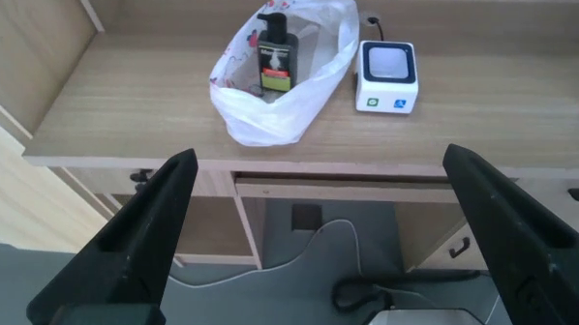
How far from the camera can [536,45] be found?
640 millimetres

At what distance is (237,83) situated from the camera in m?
0.53

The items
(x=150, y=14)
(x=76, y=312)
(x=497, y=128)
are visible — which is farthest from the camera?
(x=150, y=14)

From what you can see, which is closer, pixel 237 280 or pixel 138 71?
pixel 138 71

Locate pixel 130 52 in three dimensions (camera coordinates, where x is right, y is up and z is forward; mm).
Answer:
(-307, 210, 623)

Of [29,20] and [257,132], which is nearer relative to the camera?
[257,132]

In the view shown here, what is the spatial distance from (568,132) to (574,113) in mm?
51

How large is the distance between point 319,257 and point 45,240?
2.739 feet

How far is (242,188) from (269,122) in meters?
0.17

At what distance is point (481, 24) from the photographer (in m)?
0.68

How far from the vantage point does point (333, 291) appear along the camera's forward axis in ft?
3.32

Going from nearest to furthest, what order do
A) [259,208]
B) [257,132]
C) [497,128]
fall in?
[257,132] < [497,128] < [259,208]

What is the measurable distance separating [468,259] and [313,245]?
46.8 centimetres

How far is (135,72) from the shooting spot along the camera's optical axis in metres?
0.59

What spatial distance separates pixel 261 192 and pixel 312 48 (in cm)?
28.6

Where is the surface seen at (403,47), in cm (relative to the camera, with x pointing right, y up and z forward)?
(18.4, 18.6, 53.0)

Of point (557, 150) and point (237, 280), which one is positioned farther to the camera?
point (237, 280)

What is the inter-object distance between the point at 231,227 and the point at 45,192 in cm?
50.4

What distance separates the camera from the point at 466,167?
0.11 meters

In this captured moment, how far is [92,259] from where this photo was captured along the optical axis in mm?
77

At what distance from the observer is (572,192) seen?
54.5cm

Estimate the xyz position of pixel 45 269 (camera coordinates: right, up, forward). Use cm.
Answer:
(-83.9, -36.8, 109.1)

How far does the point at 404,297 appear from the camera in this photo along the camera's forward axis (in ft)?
3.31
